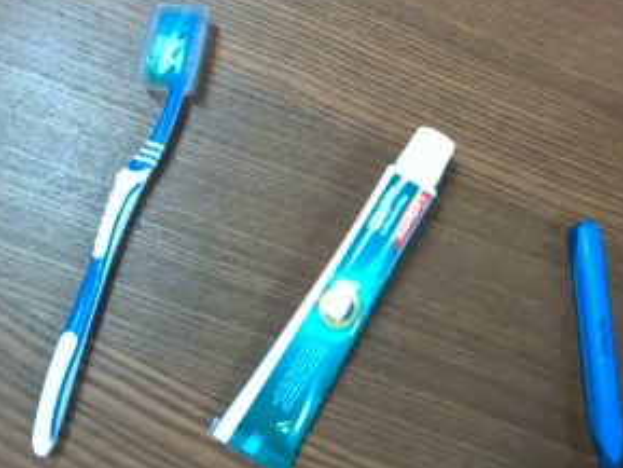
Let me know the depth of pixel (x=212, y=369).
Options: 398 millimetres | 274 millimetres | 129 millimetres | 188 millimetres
274 millimetres

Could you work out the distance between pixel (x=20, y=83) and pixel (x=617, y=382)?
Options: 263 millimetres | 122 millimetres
263 millimetres

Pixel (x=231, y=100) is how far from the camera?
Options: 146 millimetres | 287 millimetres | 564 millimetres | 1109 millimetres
287 millimetres

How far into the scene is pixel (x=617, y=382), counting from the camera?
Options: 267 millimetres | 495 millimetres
267 millimetres

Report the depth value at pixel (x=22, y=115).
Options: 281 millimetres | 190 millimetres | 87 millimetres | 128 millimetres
281 millimetres

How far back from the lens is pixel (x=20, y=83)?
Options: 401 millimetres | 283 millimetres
283 millimetres

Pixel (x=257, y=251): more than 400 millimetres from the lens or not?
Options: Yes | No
No

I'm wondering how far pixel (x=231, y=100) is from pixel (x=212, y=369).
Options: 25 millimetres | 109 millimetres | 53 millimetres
109 millimetres

